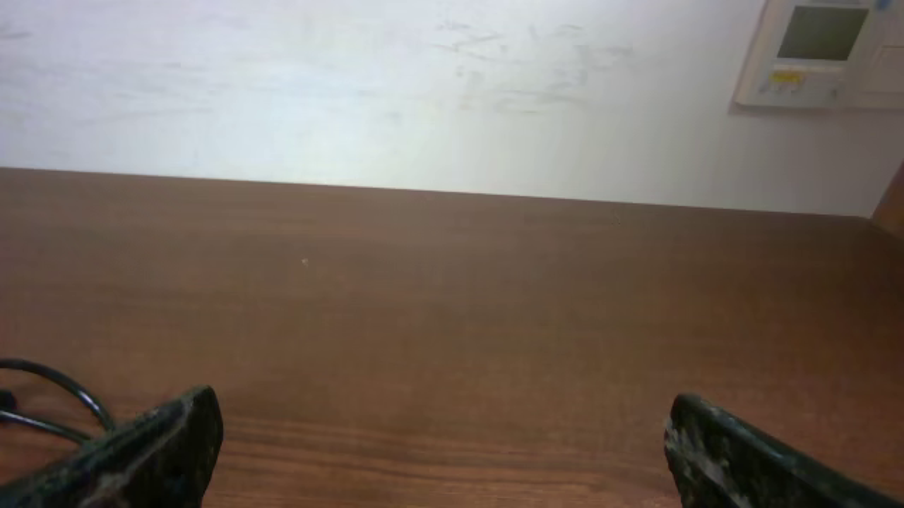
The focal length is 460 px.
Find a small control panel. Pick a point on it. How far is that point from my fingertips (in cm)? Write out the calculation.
Where the fingertips would meet: pixel (447, 420), depth ≈ 9.5 cm
Small control panel: pixel (822, 52), depth ≈ 51.4 cm
Ahead = object depth − fingertip depth = 51.4 − 9.5 = 41.9 cm
Right of the fingertips ≈ 42.3 cm
Down from the fingertips ≈ -26.0 cm
Total distance = √(ahead² + right² + down²) = √(41.9² + 42.3² + (-26.0)²) = 65.0 cm
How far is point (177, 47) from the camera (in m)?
0.545
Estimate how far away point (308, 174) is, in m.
0.619
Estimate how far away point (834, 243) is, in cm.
55.5
